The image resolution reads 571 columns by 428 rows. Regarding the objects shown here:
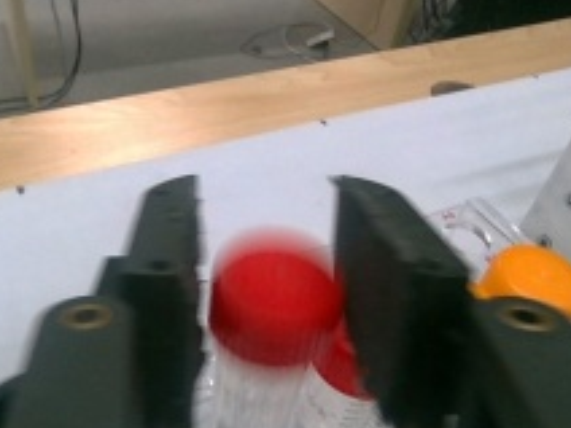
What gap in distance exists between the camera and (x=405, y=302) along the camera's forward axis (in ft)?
0.267

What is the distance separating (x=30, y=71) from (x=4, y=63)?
0.281 metres

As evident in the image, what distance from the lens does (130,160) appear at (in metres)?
0.374

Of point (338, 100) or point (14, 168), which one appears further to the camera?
point (338, 100)

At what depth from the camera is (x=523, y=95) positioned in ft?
1.529

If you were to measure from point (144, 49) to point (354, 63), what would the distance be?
1511 mm

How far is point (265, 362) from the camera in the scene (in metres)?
0.100

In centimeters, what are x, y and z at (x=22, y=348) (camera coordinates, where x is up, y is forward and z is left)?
(-5.8, 23.7, 11.2)

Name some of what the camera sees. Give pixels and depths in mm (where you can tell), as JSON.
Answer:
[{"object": "orange-capped tube", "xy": [531, 275], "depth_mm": 140}, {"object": "red cap", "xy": [270, 305]}]

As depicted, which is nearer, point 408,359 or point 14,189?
point 408,359

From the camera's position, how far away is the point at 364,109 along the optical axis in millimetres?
462

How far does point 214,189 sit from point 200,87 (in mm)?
147

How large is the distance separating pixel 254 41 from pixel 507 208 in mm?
1771

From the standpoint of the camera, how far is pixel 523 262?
143 mm

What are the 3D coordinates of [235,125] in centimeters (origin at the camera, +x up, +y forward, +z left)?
(6.4, 42.1, 3.7)

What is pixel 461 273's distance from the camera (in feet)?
0.268

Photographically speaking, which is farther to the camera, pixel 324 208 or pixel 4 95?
pixel 4 95

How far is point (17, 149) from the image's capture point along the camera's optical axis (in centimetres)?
36.4
